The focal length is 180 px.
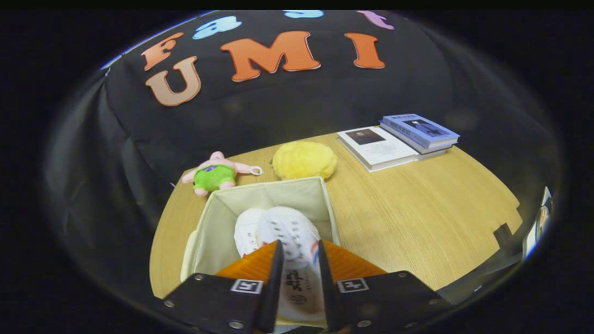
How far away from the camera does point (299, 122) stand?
812 millimetres

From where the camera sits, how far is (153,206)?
788 mm

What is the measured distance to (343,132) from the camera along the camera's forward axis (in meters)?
0.67

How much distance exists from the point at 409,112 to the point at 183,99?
3.827 ft

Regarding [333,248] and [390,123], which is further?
[390,123]

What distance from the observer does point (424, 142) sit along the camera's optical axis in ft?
1.36

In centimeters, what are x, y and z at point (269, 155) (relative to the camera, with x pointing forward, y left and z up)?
(67.1, 10.6, 5.0)

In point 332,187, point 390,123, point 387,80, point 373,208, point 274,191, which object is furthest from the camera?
point 387,80

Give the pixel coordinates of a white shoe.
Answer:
(290, 235)

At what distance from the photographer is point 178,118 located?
0.70m

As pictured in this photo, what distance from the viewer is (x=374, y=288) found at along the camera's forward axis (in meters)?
0.06

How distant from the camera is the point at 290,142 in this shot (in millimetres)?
505

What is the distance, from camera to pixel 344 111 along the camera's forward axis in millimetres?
797

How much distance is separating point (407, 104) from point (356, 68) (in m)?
0.37

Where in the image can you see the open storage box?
(204, 235)

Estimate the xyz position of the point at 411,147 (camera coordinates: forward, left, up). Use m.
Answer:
(0.488, -0.369, 0.083)

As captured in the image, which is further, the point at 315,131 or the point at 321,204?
the point at 315,131

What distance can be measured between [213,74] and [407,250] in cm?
92.8

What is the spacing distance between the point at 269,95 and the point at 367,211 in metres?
0.65
